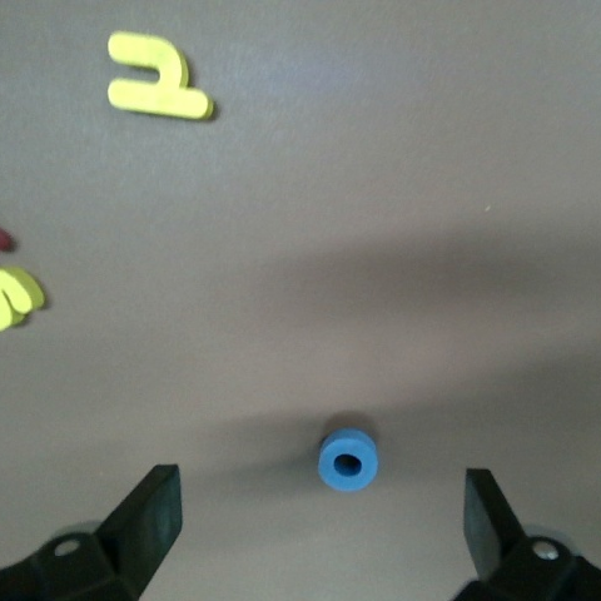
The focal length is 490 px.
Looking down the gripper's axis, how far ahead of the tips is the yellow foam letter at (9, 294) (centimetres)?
2.3 centimetres
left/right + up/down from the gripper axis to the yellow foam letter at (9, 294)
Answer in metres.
left 0.119 metres, up 0.060 metres
